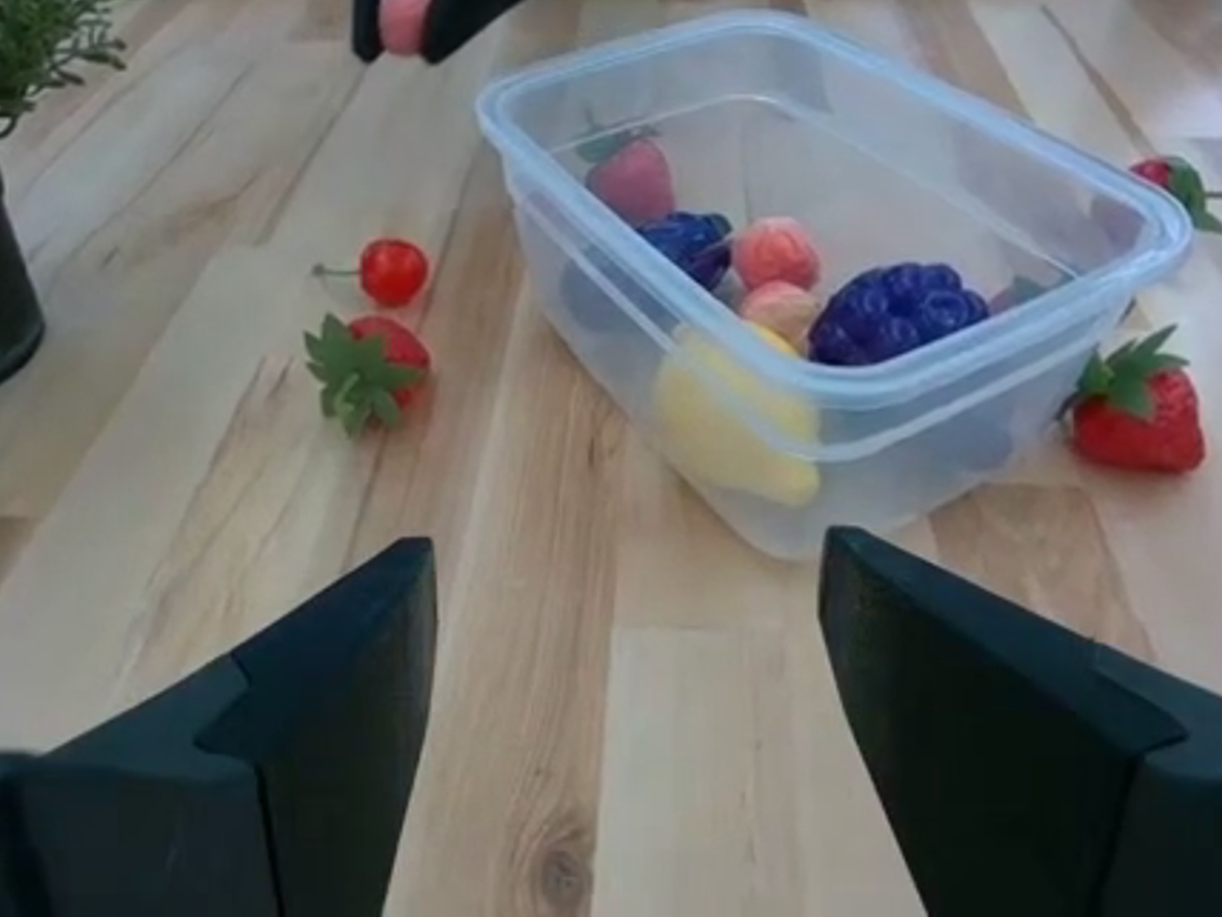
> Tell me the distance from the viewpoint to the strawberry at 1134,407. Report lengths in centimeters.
In camera coordinates, the strawberry at 1134,407 has a depth of 25 cm.
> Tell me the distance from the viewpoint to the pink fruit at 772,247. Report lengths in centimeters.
In camera coordinates, the pink fruit at 772,247 has a depth of 32 cm.
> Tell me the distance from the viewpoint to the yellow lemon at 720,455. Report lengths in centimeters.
In camera coordinates, the yellow lemon at 720,455 has a depth of 24 cm.
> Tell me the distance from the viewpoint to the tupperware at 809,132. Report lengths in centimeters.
In camera coordinates, the tupperware at 809,132 has a depth of 32 cm.
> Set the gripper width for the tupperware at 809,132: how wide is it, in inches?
The true width of the tupperware at 809,132 is 7 in.
